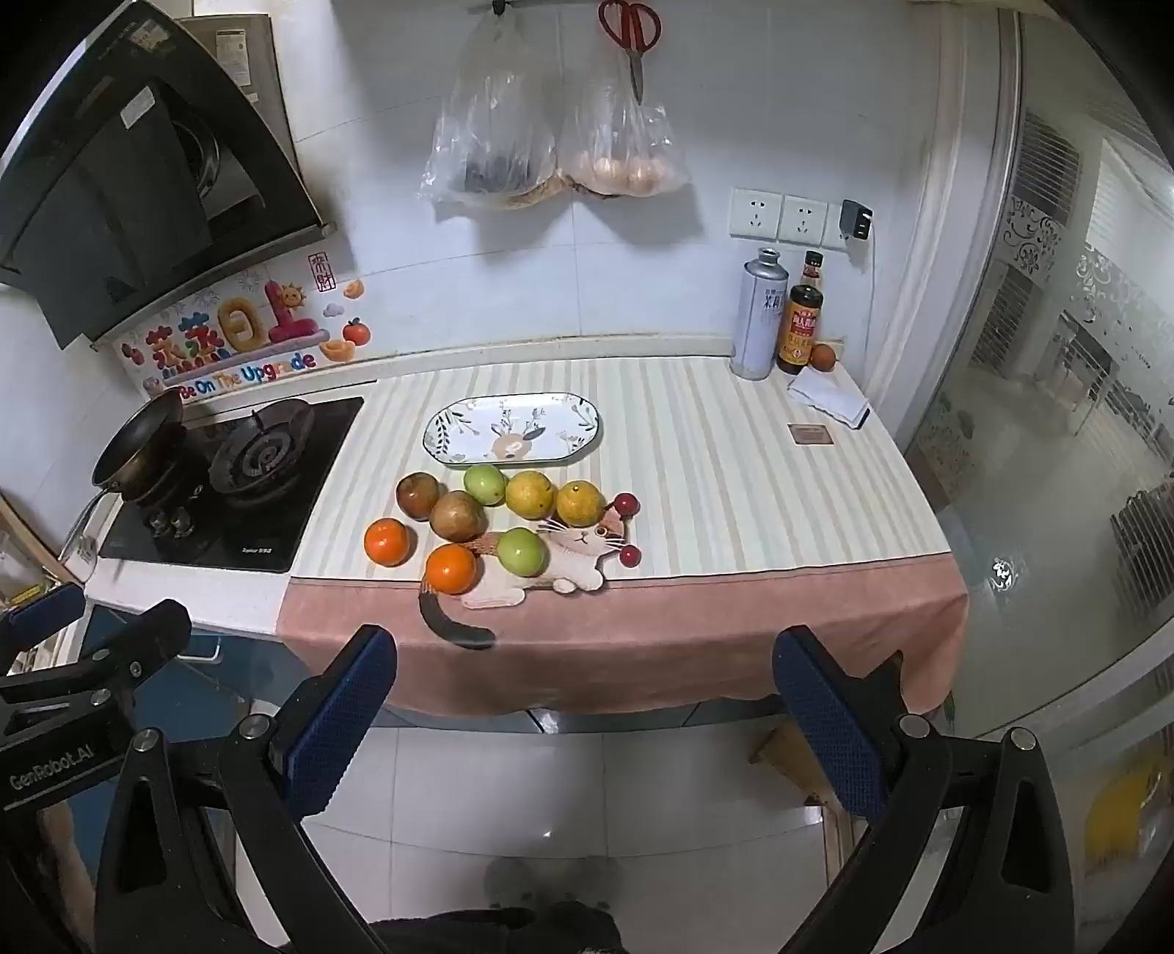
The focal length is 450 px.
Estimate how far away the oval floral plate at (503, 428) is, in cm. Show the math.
Physical size ≈ 28.6 cm
Edge pixels: (423, 433), (598, 426)
Size in pixels = √((598 − 423)² + (433 − 426)²) = 175 px
Depth = focal length × physical size ÷ size in pixels = 450 × 28.6 ÷ 175 = 73.5 cm
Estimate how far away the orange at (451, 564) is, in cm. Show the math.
Physical size ≈ 6.1 cm
Edge pixels: (447, 593), (454, 544)
Size in pixels = √((454 − 447)² + (593 − 544)²) = 49 px
Depth = focal length × physical size ÷ size in pixels = 450 × 6.1 ÷ 49 = 56.0 cm
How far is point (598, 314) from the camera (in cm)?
79.5
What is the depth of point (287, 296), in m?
0.70
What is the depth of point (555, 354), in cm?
85.0
